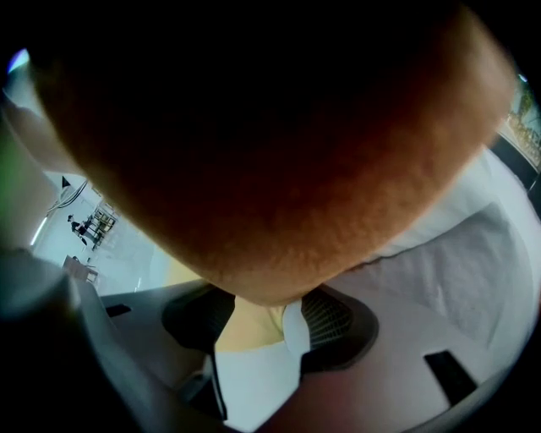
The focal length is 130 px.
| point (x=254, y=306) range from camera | 227 mm |
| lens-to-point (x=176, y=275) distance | 316 mm |
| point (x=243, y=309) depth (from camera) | 227 mm |
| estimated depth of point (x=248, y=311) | 222 mm |
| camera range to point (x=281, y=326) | 196 mm |
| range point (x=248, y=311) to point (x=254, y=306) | 17 mm |
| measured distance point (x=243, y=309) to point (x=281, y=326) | 83 mm |
